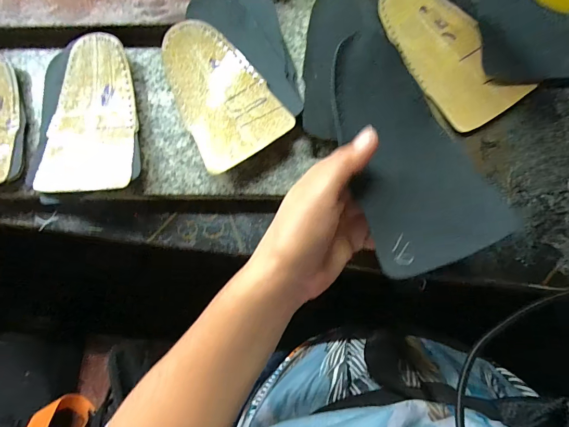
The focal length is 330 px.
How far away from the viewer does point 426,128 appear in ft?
0.788

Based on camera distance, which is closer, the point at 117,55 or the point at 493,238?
the point at 493,238

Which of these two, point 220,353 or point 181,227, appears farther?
point 181,227

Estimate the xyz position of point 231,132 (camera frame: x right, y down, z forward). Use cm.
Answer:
(-4.5, -6.9, 28.3)

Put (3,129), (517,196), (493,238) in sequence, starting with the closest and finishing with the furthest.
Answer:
(493,238) → (517,196) → (3,129)

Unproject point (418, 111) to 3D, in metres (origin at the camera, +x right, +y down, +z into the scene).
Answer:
(0.097, -0.074, 0.241)

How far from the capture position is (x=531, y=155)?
11.46 inches

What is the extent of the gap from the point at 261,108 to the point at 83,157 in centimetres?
16.1

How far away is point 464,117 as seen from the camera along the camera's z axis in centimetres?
29.9

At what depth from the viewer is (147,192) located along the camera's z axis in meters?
0.299

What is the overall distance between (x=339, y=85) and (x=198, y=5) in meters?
0.170

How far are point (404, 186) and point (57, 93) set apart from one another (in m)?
0.320

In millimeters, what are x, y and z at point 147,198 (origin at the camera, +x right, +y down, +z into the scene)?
(-125, -14, 303)

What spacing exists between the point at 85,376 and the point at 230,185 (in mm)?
454

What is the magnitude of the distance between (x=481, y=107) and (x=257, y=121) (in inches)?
7.99

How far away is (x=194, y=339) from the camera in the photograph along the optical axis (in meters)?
0.238

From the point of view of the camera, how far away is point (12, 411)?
19.05 inches

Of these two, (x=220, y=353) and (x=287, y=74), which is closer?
(x=220, y=353)

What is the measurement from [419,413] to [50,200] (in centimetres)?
34.4

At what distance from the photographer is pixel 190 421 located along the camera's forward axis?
0.241m

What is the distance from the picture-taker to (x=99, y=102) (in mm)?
305

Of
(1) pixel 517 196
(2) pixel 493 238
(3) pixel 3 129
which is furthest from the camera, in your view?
(3) pixel 3 129

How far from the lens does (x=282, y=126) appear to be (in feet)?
0.904
